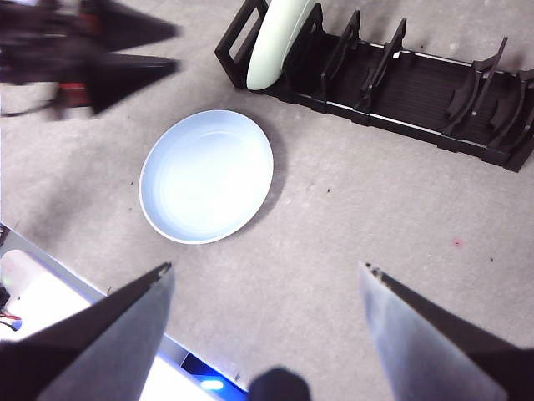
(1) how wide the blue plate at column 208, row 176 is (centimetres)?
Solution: 19.8 centimetres.
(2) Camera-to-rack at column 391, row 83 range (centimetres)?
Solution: 50.1 centimetres.
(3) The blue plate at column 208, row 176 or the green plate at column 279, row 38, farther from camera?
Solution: The blue plate.
